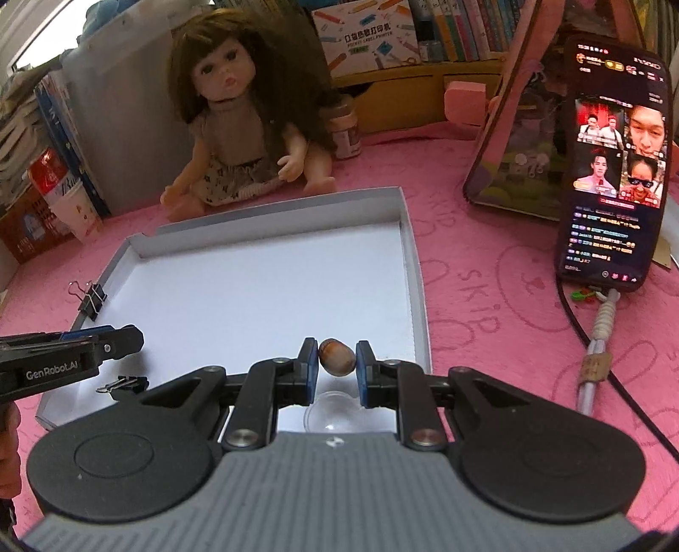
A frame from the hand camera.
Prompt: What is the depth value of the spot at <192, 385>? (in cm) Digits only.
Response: 7.9

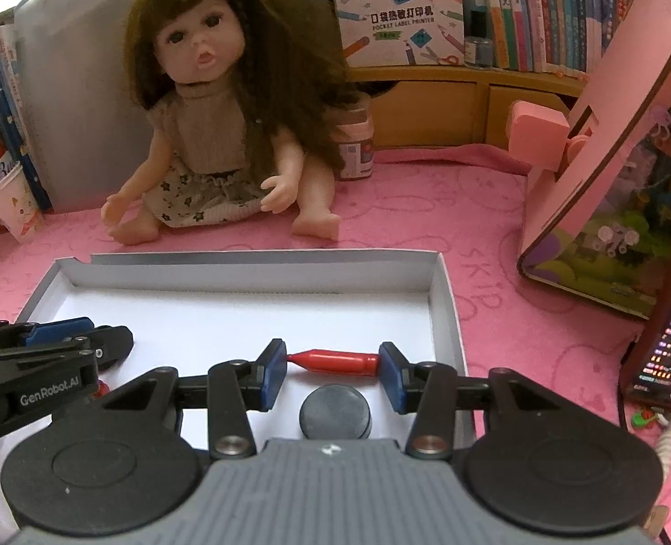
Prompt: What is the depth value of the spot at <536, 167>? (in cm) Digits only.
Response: 22.3

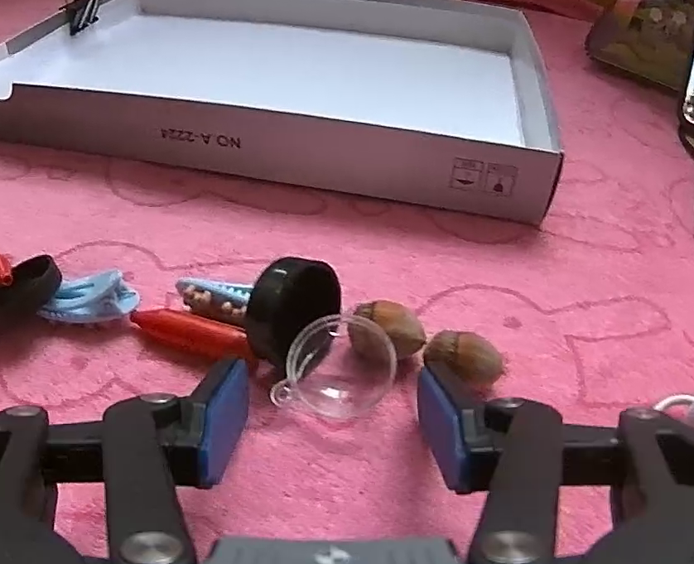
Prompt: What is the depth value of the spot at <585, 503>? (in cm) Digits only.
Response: 15.4

